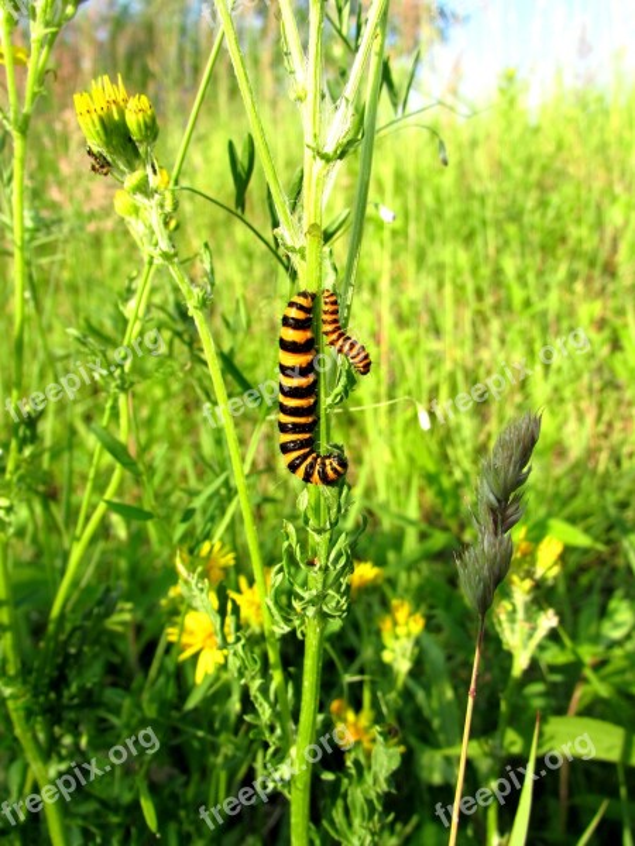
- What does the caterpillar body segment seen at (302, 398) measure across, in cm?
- about 0.4 cm
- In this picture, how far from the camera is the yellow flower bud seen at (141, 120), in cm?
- about 14.5 cm
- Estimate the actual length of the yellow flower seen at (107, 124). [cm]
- about 1.2 cm
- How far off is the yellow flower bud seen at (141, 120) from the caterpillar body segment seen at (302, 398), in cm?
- about 3.9 cm
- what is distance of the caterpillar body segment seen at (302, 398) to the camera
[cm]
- about 14.0 cm
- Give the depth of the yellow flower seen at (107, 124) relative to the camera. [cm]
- about 14.8 cm
